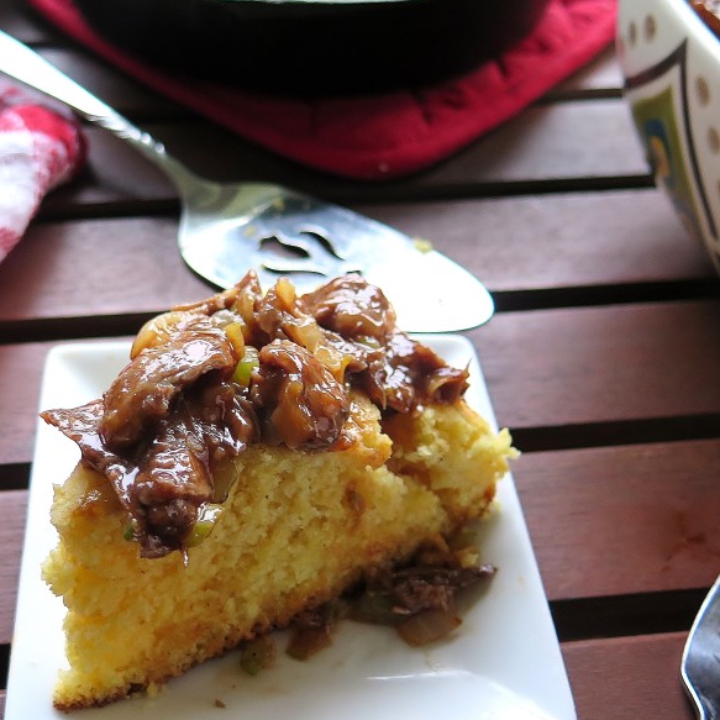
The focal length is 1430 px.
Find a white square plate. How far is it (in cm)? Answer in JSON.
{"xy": [316, 690], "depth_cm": 33.8}
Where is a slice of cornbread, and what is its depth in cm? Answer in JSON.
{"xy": [256, 495], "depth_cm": 34.5}
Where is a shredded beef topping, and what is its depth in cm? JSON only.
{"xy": [243, 395], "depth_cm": 34.1}
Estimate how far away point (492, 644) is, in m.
0.344
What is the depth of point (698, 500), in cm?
38.9
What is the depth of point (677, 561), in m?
0.375
